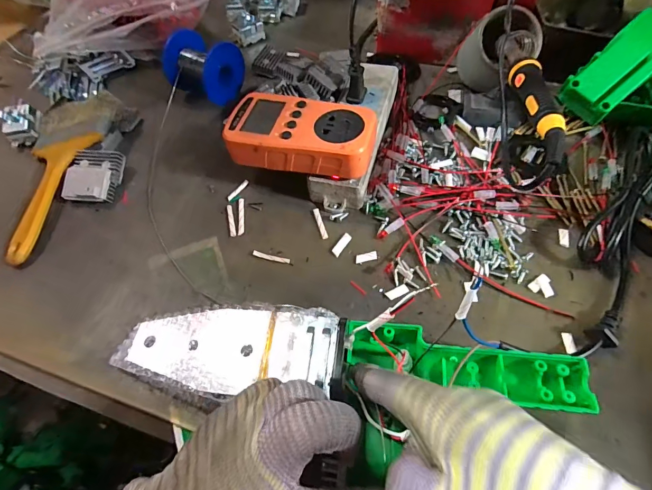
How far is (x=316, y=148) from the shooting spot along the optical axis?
0.298 metres

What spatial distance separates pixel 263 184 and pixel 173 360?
0.183 metres

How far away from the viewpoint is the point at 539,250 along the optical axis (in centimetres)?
31.2

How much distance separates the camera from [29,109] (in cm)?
41.2

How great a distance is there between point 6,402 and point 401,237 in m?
1.056

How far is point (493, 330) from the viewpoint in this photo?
279mm

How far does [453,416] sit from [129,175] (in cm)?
37.2

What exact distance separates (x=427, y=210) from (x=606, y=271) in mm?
152

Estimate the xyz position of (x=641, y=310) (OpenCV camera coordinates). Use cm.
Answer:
(24.5, 5.1, 28.3)

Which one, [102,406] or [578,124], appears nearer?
[102,406]

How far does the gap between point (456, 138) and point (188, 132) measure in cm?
29.7

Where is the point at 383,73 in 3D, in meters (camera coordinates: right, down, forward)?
(0.063, -0.188, 0.399)

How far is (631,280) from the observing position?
293mm

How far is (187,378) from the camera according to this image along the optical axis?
0.249 m

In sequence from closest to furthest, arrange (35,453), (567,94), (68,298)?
(68,298), (567,94), (35,453)

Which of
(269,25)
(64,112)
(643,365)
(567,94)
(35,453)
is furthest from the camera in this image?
(35,453)

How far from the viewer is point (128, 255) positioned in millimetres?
324

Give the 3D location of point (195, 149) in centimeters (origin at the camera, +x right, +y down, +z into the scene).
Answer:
(-14.6, -10.6, 40.6)

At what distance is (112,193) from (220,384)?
231 millimetres

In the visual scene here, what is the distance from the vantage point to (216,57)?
39.4 cm

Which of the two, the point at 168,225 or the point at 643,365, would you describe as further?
the point at 168,225

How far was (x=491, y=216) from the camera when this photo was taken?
0.329 metres

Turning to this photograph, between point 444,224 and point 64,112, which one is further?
point 64,112
